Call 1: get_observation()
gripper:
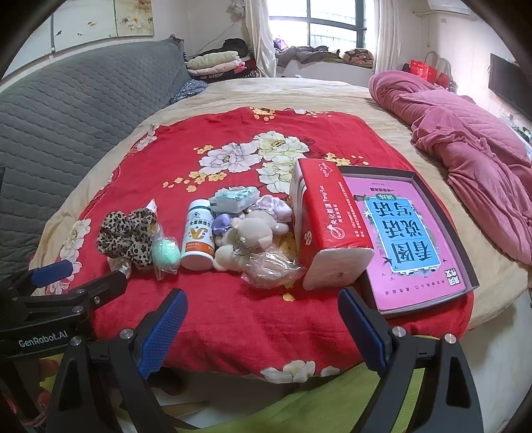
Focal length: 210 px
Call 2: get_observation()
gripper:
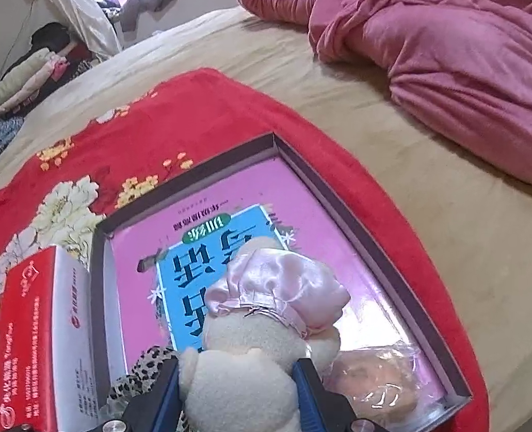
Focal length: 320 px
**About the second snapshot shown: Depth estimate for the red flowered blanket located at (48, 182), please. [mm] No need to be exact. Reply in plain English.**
The range from the camera to the red flowered blanket located at (48, 182) is 519 mm.

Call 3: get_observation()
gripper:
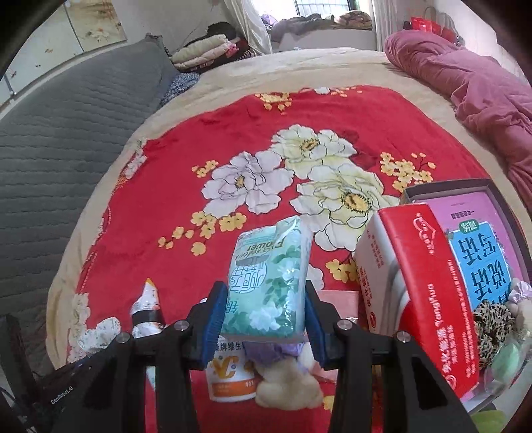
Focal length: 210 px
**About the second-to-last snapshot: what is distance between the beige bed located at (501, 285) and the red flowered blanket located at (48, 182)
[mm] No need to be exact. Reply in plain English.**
The direct distance between the beige bed located at (501, 285) and the red flowered blanket located at (48, 182) works out to 704 mm.

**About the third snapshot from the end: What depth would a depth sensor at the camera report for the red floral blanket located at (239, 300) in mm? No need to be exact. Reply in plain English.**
The red floral blanket located at (239, 300) is at a depth of 238 mm.

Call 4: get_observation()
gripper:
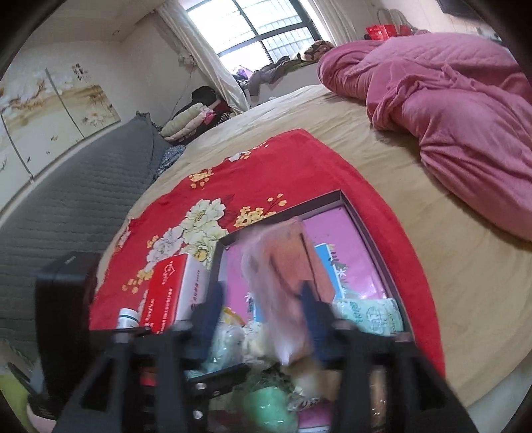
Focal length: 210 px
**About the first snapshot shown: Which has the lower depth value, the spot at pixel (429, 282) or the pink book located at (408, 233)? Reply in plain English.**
Depth-wise, of the spot at pixel (429, 282) and the pink book located at (408, 233), the nearer is the spot at pixel (429, 282).

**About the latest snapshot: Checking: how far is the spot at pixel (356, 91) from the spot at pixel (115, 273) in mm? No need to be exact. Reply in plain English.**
Measured in 3D, the distance from the spot at pixel (356, 91) to the spot at pixel (115, 273) is 1100 mm.

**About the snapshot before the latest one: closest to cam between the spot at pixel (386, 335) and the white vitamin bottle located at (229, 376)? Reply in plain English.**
Of the spot at pixel (386, 335) and the white vitamin bottle located at (229, 376), the lower depth value goes to the spot at pixel (386, 335).

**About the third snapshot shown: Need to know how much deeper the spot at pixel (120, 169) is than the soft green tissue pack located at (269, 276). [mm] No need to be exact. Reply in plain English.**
Taking the soft green tissue pack located at (269, 276) as the reference, the spot at pixel (120, 169) is farther away by 416 mm.

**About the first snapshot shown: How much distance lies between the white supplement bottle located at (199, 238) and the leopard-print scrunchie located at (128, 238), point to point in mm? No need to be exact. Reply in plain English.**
The leopard-print scrunchie located at (128, 238) lies at a distance from the white supplement bottle located at (199, 238) of about 112 mm.

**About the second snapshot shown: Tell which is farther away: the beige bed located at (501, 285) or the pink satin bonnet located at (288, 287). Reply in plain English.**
Of the beige bed located at (501, 285) and the pink satin bonnet located at (288, 287), the one sitting further away is the beige bed.

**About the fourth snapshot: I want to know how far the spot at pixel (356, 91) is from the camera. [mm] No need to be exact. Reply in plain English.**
As far as I can tell, the spot at pixel (356, 91) is 581 mm from the camera.

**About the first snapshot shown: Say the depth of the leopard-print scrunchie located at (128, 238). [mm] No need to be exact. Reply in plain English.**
The leopard-print scrunchie located at (128, 238) lies at roughly 252 mm from the camera.

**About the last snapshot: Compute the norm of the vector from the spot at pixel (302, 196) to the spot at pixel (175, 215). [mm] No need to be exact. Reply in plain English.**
Straight-line distance, the spot at pixel (302, 196) to the spot at pixel (175, 215): 419 mm.

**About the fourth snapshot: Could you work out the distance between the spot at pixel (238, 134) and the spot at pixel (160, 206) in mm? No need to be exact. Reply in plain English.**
A straight line from the spot at pixel (238, 134) to the spot at pixel (160, 206) would be 584 mm long.

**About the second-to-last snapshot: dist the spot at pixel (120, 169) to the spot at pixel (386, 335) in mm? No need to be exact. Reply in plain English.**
The distance separating the spot at pixel (120, 169) and the spot at pixel (386, 335) is roughly 751 mm.

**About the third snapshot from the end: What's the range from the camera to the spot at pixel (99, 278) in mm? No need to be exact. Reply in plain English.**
The picture puts the spot at pixel (99, 278) at a depth of 272 mm.

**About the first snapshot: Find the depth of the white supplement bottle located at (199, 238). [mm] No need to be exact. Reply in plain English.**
The white supplement bottle located at (199, 238) lies at roughly 271 mm from the camera.

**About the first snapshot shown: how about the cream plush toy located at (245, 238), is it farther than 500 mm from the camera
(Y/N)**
N

